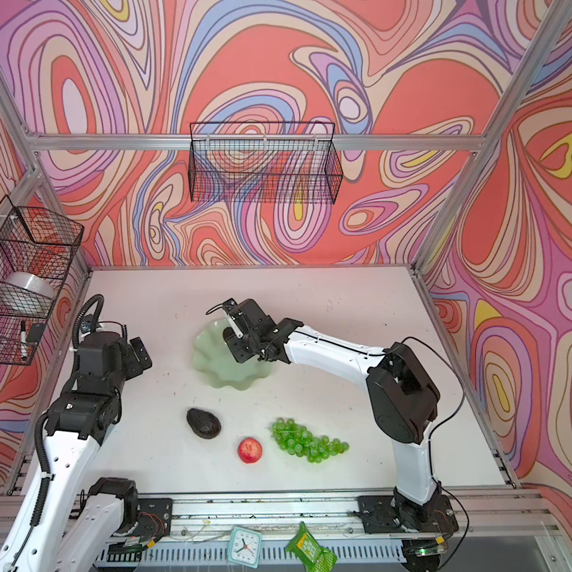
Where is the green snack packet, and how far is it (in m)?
(303, 541), 0.708 m
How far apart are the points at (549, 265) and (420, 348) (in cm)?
45.9
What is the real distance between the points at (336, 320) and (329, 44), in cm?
72.4
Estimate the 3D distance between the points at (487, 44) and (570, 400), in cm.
78.8
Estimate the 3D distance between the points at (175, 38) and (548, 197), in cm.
88.7
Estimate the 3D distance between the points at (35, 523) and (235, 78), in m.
0.938
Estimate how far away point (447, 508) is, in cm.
75.6
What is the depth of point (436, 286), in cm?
119.3
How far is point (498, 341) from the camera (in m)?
0.896
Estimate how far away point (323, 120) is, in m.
0.918
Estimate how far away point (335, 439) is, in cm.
85.6
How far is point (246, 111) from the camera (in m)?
0.896
